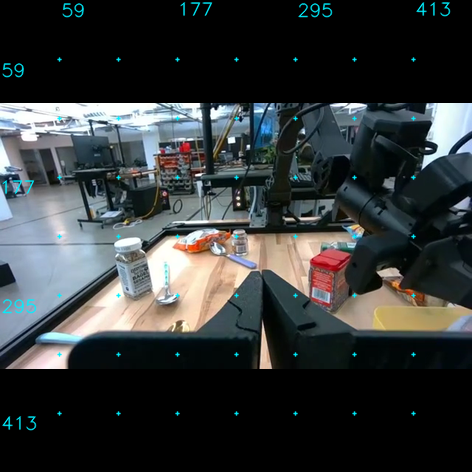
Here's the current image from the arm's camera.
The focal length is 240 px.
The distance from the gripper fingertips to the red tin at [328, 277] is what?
277 millimeters.
